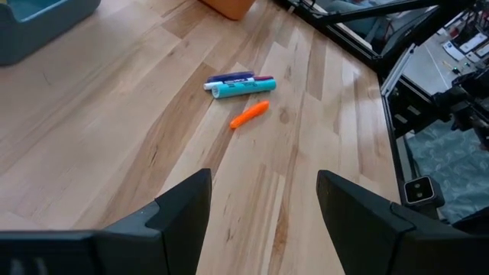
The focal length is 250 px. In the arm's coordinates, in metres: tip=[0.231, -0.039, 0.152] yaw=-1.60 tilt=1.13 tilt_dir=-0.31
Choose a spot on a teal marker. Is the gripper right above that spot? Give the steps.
Teal marker: at (230, 90)
Going straight down, the gripper lands at: (168, 263)
Error right in the image ≈ 0.034 m
Error up in the image ≈ 0.224 m
Image right, in the arm's axes = (cos(yaw), sin(yaw)) = (cos(-1.60), sin(-1.60)) = (-0.029, -1.000)
Image up, in the arm's axes = (-sin(yaw), cos(yaw)) = (1.000, -0.029)
Move = error right × image right + error up × image up = 0.034 × (-0.029, -1.000) + 0.224 × (1.000, -0.029) = (0.223, -0.040) m
Goal = tip + move = (0.231, -0.039) + (0.223, -0.040) = (0.454, -0.079) m
Length of the move = √(0.223² + (-0.040)²) = 0.227 m
Lined up (within 0.02 m)? 0.227 ≥ 0.02, so no
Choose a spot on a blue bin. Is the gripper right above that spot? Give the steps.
Blue bin: at (36, 20)
Going straight down, the gripper lands at: (168, 263)
Error right in the image ≈ -0.174 m
Error up in the image ≈ 0.174 m
Image right, in the arm's axes = (cos(yaw), sin(yaw)) = (cos(-1.60), sin(-1.60)) = (-0.029, -1.000)
Image up, in the arm's axes = (-sin(yaw), cos(yaw)) = (1.000, -0.029)
Move = error right × image right + error up × image up = -0.174 × (-0.029, -1.000) + 0.174 × (1.000, -0.029) = (0.179, 0.169) m
Goal = tip + move = (0.231, -0.039) + (0.179, 0.169) = (0.410, 0.130) m
Length of the move = √(0.179² + 0.169²) = 0.246 m
Lined up (within 0.02 m)? 0.246 ≥ 0.02, so no
